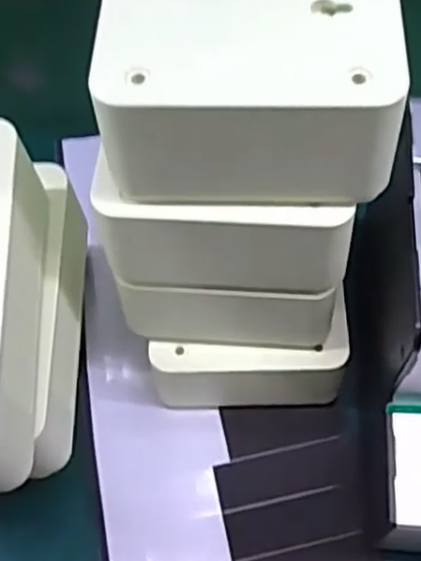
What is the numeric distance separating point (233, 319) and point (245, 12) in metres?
0.15

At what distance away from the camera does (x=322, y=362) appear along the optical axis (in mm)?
357

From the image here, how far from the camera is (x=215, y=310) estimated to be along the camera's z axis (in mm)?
329

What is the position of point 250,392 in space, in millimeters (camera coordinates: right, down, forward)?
(23, 63, 399)

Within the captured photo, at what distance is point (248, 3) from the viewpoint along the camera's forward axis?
24.1 centimetres

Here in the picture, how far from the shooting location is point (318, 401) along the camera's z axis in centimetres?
39.7

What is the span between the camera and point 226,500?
0.37 metres

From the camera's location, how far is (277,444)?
0.39 meters

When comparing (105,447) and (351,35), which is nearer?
(351,35)

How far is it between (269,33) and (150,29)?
0.04m

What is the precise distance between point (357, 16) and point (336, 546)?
262 mm

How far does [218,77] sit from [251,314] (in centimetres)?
13.2

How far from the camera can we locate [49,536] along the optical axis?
1.230ft

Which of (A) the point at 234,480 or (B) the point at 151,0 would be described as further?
(A) the point at 234,480

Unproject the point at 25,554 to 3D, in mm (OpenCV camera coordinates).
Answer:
(-96, 142, 373)

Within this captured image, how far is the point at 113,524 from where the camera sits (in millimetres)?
370

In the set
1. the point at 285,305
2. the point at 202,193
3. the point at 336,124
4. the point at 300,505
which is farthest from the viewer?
the point at 300,505

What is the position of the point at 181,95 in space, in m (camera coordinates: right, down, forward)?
(-0.009, -0.059, 0.223)

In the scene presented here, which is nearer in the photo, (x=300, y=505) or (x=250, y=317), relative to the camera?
(x=250, y=317)

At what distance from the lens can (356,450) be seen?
379mm

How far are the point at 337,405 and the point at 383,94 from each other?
0.22 meters

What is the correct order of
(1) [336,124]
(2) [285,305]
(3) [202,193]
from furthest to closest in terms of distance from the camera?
(2) [285,305] > (3) [202,193] > (1) [336,124]

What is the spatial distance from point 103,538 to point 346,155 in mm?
241
